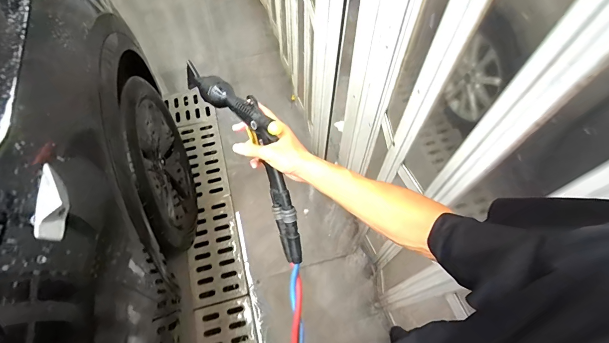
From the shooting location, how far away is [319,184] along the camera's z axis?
0.51 meters

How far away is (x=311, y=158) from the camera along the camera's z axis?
51.3cm

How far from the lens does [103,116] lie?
86.8 centimetres

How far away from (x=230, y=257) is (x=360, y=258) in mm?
622

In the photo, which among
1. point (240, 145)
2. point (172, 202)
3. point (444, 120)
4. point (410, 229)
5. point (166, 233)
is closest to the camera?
point (410, 229)

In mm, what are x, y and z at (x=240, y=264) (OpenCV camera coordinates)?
(-304, 444, 1539)

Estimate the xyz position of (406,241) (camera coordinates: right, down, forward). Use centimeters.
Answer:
(14.7, 10.1, 46.5)

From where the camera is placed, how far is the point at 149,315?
1.18 meters

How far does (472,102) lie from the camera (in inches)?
66.29

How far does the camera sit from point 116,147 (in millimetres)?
912

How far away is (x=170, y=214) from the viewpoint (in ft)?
4.10

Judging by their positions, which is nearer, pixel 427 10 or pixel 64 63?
pixel 427 10

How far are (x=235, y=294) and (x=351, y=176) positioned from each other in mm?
1192

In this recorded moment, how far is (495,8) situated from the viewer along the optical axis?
1324 mm

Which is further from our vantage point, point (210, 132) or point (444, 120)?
point (210, 132)

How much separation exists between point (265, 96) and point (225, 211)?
0.98 metres

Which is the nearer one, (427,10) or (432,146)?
(427,10)

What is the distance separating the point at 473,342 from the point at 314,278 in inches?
50.73

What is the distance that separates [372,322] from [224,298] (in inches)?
26.93

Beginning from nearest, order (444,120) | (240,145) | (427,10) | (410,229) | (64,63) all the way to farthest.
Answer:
(410,229) < (240,145) < (427,10) < (64,63) < (444,120)

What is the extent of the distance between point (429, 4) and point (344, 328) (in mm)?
1389

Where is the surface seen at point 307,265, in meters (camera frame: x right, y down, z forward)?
(0.016, 0.468, 1.595)

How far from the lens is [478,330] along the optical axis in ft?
1.13
